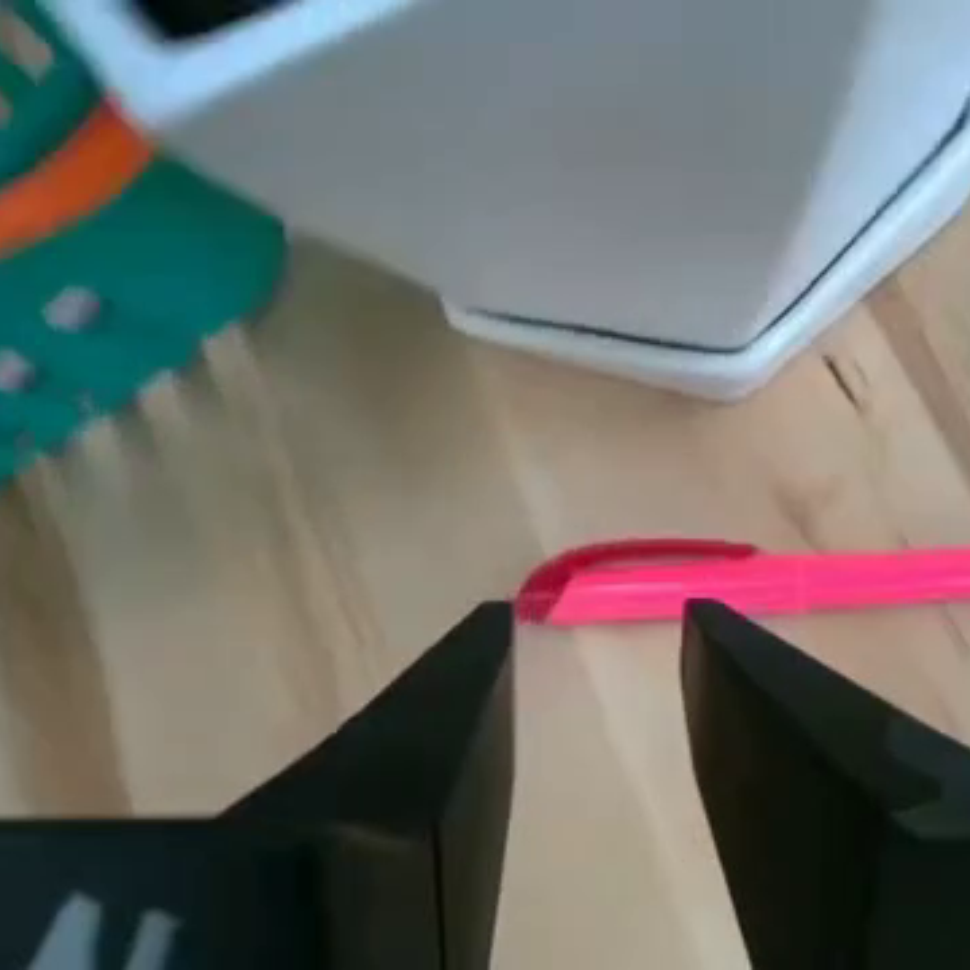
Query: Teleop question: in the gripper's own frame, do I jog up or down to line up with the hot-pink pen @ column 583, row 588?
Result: down
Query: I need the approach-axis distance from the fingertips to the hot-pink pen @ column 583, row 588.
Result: 0.074 metres
